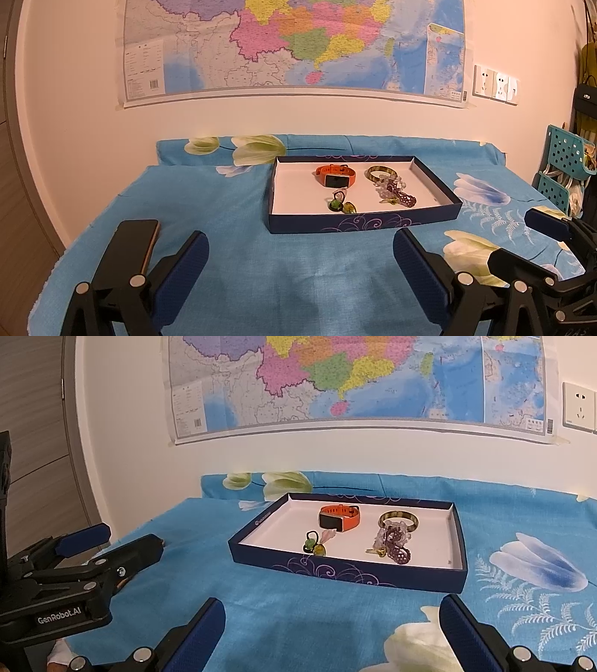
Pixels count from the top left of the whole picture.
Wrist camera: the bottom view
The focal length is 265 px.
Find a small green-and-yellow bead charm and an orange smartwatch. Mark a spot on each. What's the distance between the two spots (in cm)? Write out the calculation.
Small green-and-yellow bead charm: pixel (312, 543), depth ≈ 36.1 cm
Orange smartwatch: pixel (339, 517), depth ≈ 39.2 cm
Offset across the image ≈ 5.2 cm
Depth offset = 39.2 − 36.1 = 3.1 cm
Straight-line distance = √(offset across the image² + depth offset²) = √(5.2² + 3.1²) = 6.1 cm
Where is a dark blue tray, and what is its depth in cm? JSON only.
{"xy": [347, 575], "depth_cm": 29.4}
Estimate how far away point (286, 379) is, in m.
0.486
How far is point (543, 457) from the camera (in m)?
0.380
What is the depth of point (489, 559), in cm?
30.3
